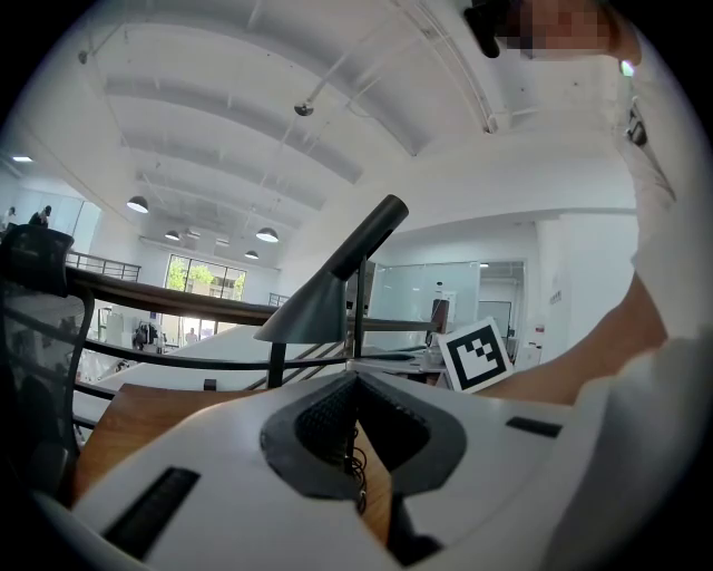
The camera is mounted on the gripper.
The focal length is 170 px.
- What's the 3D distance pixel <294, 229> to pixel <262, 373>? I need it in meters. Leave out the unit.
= 4.76
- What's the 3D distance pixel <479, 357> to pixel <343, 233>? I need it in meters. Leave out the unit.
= 3.43
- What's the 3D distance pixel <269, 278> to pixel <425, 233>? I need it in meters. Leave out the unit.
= 6.04
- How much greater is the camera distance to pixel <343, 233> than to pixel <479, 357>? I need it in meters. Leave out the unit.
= 3.21
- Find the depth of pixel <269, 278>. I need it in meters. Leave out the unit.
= 6.26
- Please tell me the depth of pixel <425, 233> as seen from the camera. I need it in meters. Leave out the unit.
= 2.16
